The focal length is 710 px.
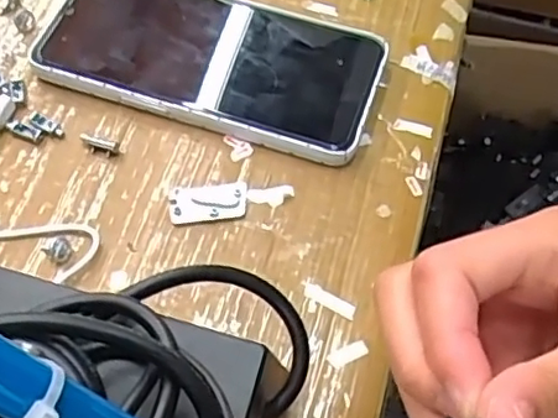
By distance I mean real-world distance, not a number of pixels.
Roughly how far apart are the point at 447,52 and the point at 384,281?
0.672ft

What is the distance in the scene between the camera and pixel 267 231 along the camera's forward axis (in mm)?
312

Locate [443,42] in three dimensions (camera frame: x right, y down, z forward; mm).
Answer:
(86, -87, 380)

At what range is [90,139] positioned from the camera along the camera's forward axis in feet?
1.076

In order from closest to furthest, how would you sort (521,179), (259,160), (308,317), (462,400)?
(462,400), (308,317), (259,160), (521,179)

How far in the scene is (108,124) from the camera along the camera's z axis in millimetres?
339

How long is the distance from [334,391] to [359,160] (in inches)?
4.40

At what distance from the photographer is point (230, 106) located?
13.18 inches

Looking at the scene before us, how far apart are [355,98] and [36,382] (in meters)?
0.234

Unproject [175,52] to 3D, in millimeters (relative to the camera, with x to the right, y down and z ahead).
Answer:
(-51, -77, 349)

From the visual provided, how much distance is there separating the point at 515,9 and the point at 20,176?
80.2cm

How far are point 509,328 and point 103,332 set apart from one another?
0.391ft

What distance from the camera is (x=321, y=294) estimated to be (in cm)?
29.9

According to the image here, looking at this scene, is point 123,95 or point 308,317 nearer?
point 308,317

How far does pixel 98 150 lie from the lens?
0.329 metres

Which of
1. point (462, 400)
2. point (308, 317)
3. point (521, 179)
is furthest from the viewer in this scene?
point (521, 179)

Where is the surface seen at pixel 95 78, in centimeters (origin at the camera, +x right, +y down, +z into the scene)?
(-8.8, -6.3, 33.7)

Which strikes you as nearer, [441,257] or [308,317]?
[441,257]

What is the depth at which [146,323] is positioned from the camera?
0.215 meters

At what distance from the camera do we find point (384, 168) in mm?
335

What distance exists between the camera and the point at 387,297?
0.205 metres

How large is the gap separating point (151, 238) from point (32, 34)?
0.468 feet
